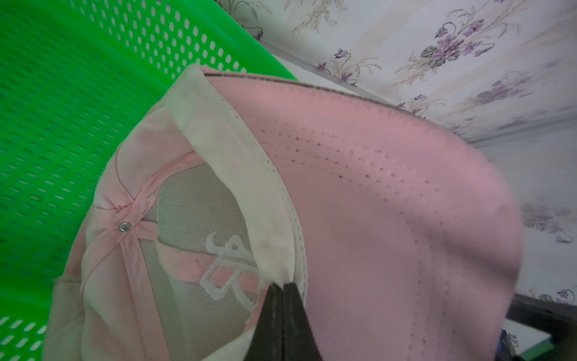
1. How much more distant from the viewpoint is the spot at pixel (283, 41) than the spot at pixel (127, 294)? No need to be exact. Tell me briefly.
The spot at pixel (283, 41) sits 17 centimeters further back.
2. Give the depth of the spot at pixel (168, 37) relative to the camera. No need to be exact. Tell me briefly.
Roughly 17 centimeters from the viewpoint.
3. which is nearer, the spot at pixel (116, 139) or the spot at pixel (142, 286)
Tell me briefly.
The spot at pixel (142, 286), it seems.
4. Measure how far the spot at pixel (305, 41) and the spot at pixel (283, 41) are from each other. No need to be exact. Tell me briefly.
~3 centimeters
